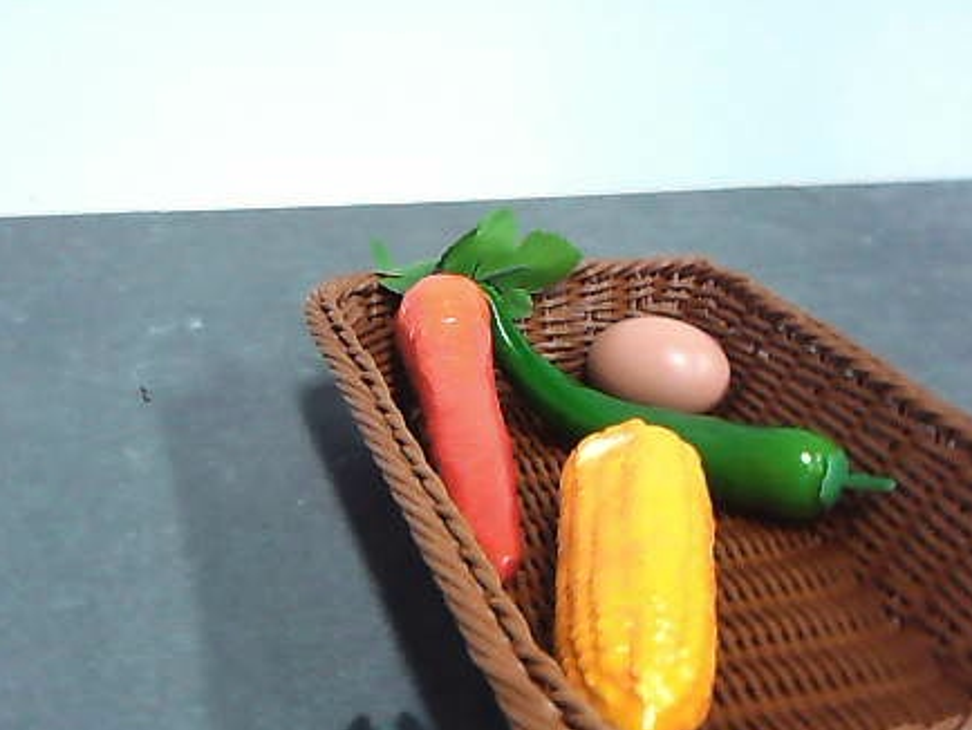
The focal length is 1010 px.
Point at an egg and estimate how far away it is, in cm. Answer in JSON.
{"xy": [659, 363], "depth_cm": 41.1}
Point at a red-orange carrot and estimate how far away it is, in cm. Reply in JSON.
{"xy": [464, 408], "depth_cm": 35.8}
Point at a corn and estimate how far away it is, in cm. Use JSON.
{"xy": [637, 581], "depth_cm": 26.1}
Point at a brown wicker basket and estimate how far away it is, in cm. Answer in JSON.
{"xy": [908, 702], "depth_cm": 29.5}
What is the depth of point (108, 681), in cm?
30.5
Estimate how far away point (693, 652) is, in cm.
24.6
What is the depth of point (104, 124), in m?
0.668
